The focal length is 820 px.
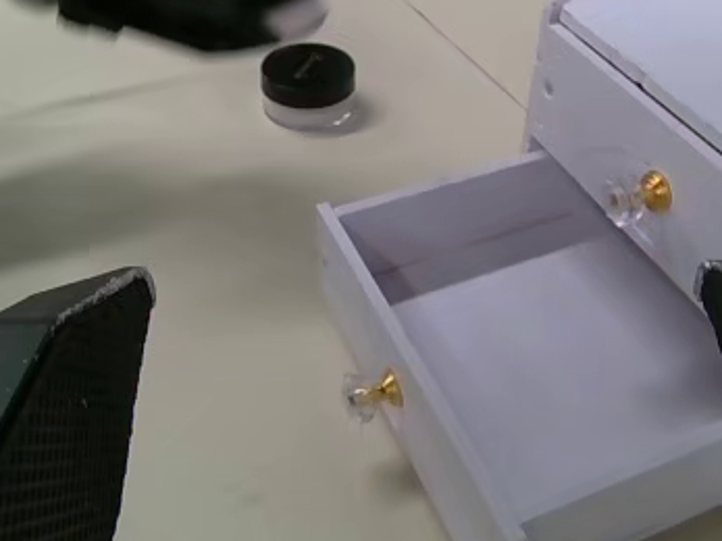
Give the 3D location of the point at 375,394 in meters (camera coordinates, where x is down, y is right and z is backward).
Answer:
(0.042, 0.004, -0.283)

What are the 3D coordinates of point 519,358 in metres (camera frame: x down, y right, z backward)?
(0.035, 0.061, -0.324)

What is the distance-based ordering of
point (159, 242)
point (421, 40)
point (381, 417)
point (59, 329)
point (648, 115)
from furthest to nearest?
point (421, 40) → point (159, 242) → point (381, 417) → point (648, 115) → point (59, 329)

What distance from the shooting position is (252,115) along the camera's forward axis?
0.474 m

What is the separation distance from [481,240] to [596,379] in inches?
3.09

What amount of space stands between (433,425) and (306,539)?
0.209ft

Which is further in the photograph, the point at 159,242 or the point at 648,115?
the point at 159,242

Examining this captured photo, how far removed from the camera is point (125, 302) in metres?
0.094

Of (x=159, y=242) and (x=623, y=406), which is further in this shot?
(x=159, y=242)

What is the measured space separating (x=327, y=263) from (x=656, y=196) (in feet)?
0.423

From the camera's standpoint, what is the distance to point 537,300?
342mm

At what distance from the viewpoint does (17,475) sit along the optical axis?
0.214 feet

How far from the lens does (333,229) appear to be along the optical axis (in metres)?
0.313

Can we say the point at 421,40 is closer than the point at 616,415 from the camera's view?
No

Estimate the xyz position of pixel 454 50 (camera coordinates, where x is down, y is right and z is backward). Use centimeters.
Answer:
(-14.5, 6.1, -53.4)

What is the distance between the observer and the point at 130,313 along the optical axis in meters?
0.096

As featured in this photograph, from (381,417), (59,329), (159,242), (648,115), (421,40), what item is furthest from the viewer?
(421,40)

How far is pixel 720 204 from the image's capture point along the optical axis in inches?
9.61

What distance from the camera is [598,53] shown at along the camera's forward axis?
28.9 centimetres

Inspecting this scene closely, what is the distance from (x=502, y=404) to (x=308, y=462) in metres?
0.075

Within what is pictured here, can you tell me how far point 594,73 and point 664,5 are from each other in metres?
0.050

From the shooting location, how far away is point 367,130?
46.8 cm

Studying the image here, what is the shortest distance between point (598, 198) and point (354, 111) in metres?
0.209
